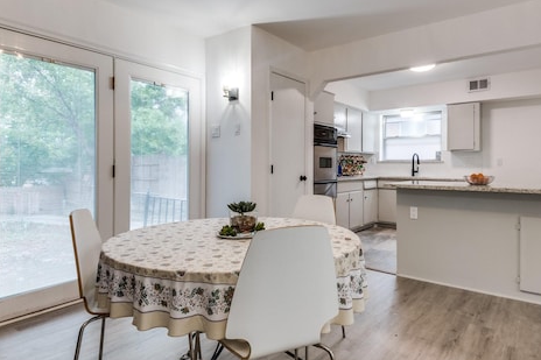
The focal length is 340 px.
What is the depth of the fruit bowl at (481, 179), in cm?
307.0
